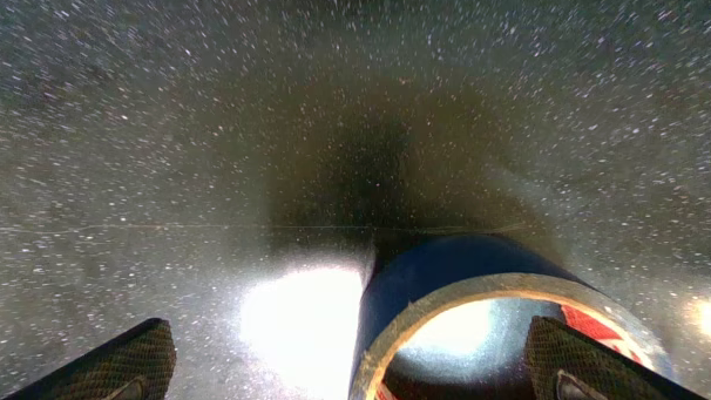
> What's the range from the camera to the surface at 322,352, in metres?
0.159 metres
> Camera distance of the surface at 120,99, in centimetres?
15.3 centimetres
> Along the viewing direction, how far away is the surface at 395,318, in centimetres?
10.3 centimetres
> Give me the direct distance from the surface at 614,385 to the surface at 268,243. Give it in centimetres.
12.1 centimetres
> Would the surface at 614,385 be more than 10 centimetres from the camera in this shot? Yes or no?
no
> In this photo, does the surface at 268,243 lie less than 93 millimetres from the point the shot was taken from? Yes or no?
no
